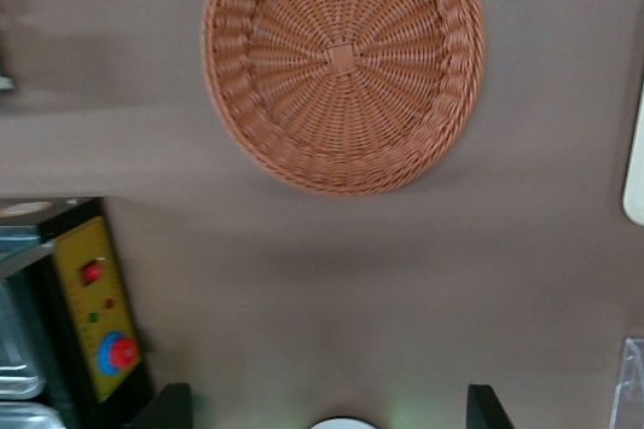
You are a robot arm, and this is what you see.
| Aim at the basket at (342,61) image vertical direction | up |
| remaining stroke from the fingertips to the basket at (342,61) (inches) | 15.7 |
